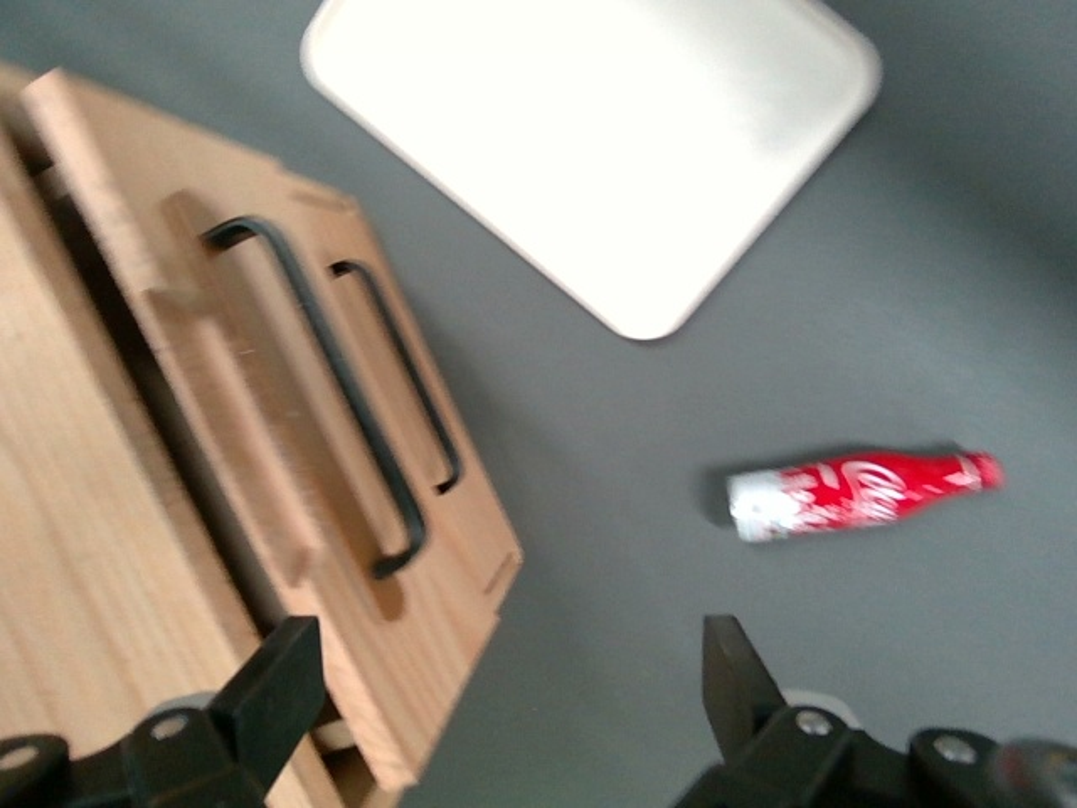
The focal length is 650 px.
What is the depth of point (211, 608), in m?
0.24
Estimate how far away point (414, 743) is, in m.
0.27
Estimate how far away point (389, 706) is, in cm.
26.1
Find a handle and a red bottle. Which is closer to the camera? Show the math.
Handle: at (241, 228), depth ≈ 27.6 cm
Red bottle: at (865, 489), depth ≈ 47.2 cm
Depths: 27.6 < 47.2
Closer to the camera: handle
